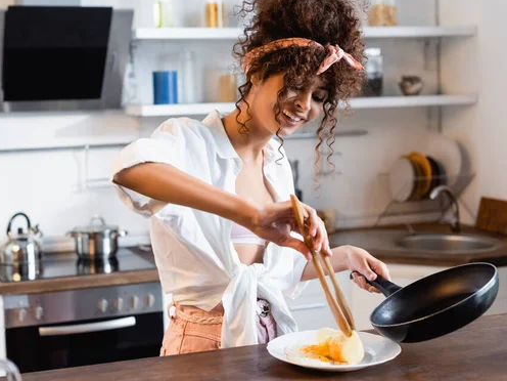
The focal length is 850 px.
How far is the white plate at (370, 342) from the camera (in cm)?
161.8
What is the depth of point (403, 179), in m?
3.781
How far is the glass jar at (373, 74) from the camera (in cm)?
368.8
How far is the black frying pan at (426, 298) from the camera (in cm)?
166.1
